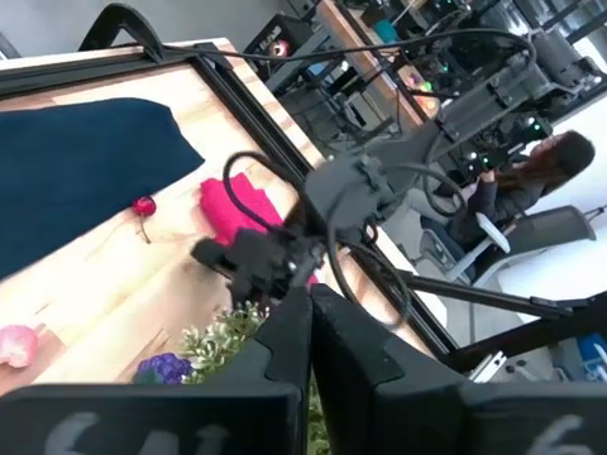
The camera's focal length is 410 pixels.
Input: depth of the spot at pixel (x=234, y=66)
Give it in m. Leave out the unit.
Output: 0.807
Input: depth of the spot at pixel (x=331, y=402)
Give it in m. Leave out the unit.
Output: 0.084
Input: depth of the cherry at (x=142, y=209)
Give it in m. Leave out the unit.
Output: 0.429
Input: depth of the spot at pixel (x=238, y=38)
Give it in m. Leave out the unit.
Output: 3.198
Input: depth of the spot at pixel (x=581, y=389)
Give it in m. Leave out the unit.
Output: 0.037
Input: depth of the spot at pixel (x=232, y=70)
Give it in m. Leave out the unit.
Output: 0.776
